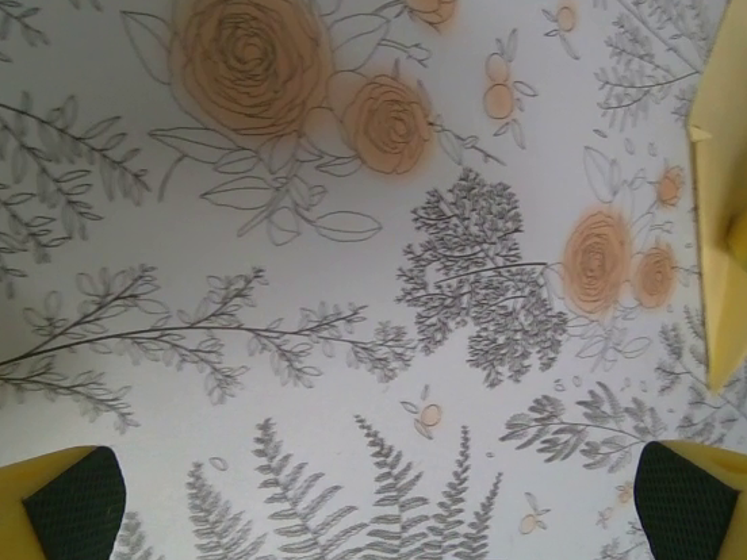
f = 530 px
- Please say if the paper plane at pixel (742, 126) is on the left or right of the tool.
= right
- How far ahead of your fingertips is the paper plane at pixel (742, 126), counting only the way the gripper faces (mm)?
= 180
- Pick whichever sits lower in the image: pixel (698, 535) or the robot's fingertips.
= pixel (698, 535)
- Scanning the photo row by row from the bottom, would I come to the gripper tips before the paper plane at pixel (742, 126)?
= yes
